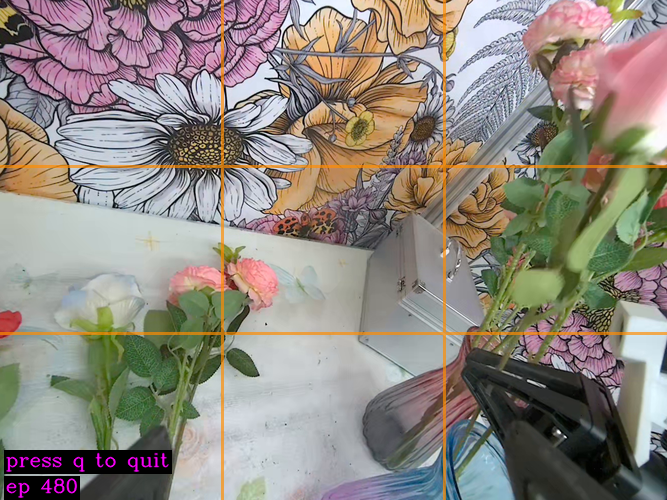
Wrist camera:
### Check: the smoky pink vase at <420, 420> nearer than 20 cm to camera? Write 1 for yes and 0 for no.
0

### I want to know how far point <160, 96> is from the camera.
around 44.2 cm

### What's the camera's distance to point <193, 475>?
around 35.3 cm

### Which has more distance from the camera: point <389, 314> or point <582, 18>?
point <389, 314>

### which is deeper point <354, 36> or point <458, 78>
point <458, 78>

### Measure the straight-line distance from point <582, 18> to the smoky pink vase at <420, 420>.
around 45.2 cm

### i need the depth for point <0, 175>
around 43.8 cm

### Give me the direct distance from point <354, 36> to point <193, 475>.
around 54.4 cm

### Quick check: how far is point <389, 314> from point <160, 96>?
around 44.8 cm

